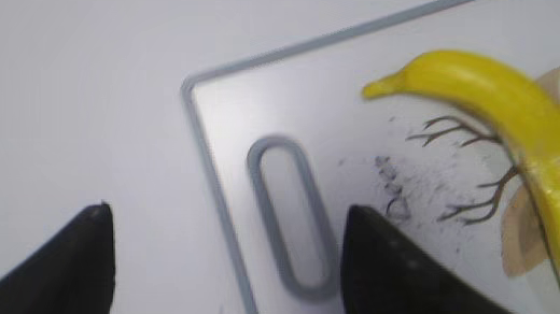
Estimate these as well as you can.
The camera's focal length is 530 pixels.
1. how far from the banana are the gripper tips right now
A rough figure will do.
10 inches
